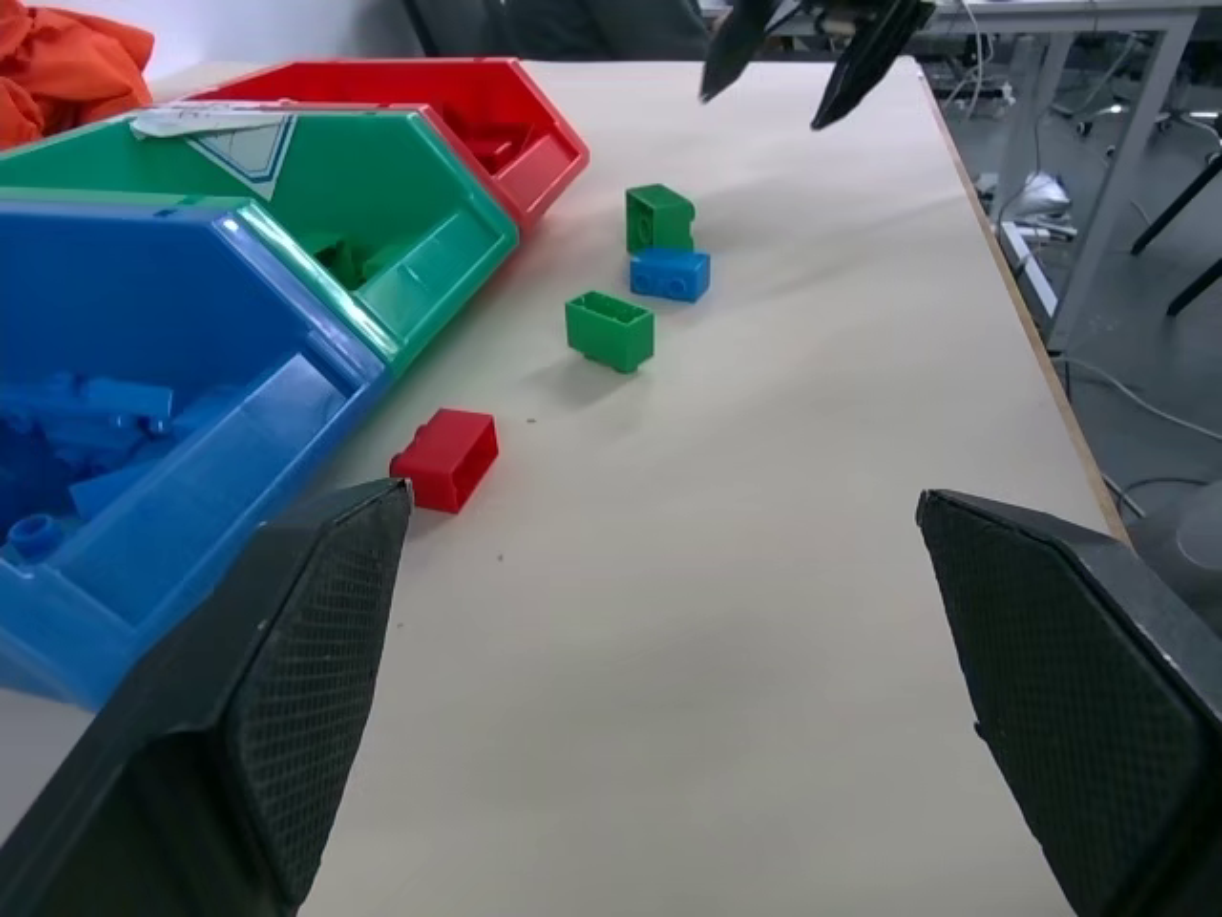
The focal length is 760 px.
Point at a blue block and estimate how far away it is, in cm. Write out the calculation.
Position in the image: (659, 272)
Opposite edges: (631, 271), (709, 278)
Apparent size = sqrt((709 - 631)^2 + (278 - 271)^2) = 78 px
Actual size: about 3.5 cm
Distance from the camera = focal length * actual size / apparent size = 760 * 3.5 / 78 = 34.1 cm
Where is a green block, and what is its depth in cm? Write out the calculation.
Position in the image: (608, 329)
Opposite edges: (566, 316), (654, 348)
Apparent size = sqrt((654 - 566)^2 + (348 - 316)^2) = 94 px
Actual size: about 3.7 cm
Distance from the camera = focal length * actual size / apparent size = 760 * 3.7 / 94 = 29.9 cm
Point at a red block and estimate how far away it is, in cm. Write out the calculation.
Position in the image: (451, 453)
Opposite edges: (417, 433), (479, 480)
Apparent size = sqrt((479 - 417)^2 + (480 - 433)^2) = 78 px
Actual size: about 2.4 cm
Distance from the camera = focal length * actual size / apparent size = 760 * 2.4 / 78 = 23.4 cm
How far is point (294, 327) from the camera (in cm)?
21.9
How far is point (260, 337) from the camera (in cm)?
22.6
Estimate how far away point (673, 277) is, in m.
0.331
